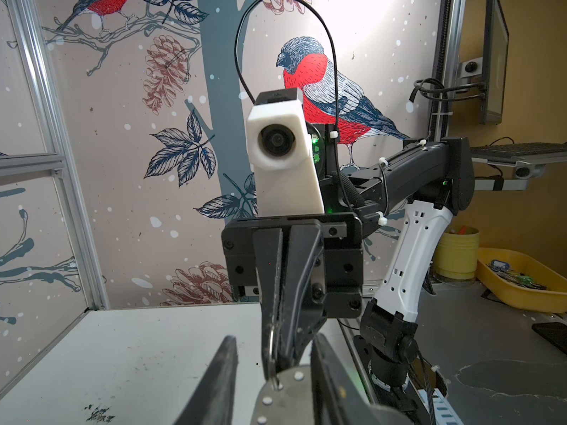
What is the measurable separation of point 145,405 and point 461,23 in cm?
102.4

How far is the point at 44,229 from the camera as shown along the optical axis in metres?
0.58

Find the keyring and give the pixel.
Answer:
(273, 373)

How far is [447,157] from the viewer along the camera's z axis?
38.0 cm

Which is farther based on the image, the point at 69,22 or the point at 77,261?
the point at 77,261

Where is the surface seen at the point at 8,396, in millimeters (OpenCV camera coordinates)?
(-537, 336, 447)

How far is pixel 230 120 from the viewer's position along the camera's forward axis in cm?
60.8

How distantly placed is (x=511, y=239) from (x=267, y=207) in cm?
99.0

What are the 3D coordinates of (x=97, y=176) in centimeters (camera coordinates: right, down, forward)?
(-51.6, -9.2, 63.5)

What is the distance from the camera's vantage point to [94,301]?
72.1 centimetres

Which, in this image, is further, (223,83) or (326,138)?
(223,83)

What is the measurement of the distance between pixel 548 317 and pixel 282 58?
89.2 centimetres

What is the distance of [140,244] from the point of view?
698 mm

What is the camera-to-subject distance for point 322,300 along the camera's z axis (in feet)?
0.53

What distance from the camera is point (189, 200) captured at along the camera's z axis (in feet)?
2.18

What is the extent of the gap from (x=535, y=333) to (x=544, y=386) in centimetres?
16.3

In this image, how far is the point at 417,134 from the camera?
67.1cm

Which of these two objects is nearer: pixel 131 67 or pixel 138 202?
pixel 131 67
